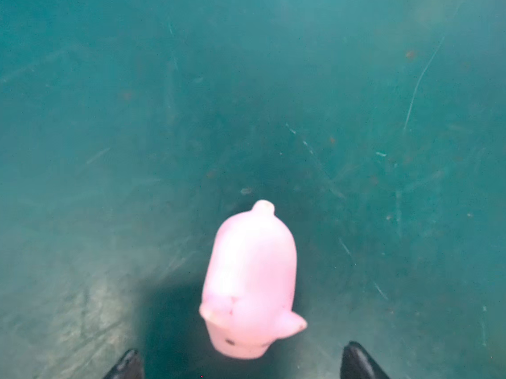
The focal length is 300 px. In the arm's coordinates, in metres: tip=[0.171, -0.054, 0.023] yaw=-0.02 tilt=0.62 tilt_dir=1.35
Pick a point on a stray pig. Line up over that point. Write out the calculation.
Stray pig: pixel (251, 286)
Spot straight below the gripper: (237, 358)
Offset right in the image ≈ 0.004 m
Offset up in the image ≈ 0.021 m
Image right, in the arm's axes = (cos(yaw), sin(yaw)) = (cos(-0.02), sin(-0.02)) = (1.000, -0.020)
Image up, in the arm's axes = (-sin(yaw), cos(yaw)) = (0.020, 1.000)
Move = offset right · image right + offset up · image up = 0.004 · (1.000, -0.020) + 0.021 · (0.020, 1.000) = (0.004, 0.021) m
Goal = tip + move = (0.171, -0.054) + (0.004, 0.021) = (0.175, -0.033) m
Length of the move = √(0.004² + 0.021²) = 0.021 m
Lined up to begin with (within 0.02 m)? 0.021 ≥ 0.02, so no
